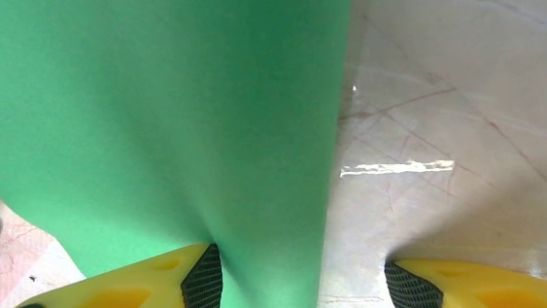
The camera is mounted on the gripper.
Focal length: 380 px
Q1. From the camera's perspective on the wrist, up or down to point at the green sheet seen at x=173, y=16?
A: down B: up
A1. B

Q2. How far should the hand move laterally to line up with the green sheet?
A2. Left 2.0 centimetres.

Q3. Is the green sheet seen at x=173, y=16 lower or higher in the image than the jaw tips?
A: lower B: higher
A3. B

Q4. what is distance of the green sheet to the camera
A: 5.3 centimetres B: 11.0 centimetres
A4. A

